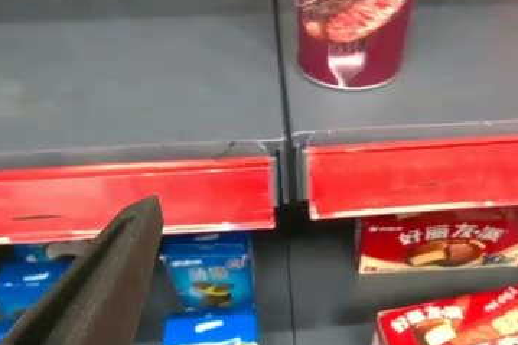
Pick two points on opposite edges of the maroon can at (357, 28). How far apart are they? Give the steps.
Real span ≈ 5.9 cm
Edge pixels: (299, 28), (407, 28)
Span in pixels = 407 − 299 = 108 px
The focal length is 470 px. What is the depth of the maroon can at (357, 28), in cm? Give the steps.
Depth = focal length × real span ÷ span in pixels = 470 × 5.9 ÷ 108 = 25.7 cm
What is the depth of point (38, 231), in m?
0.26
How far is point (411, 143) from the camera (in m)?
0.25
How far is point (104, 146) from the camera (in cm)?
24.5
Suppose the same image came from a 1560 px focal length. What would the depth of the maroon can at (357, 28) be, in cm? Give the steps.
Depth = focal length × real span ÷ span in pixels = 1560 × 5.9 ÷ 108 = 85.2 cm
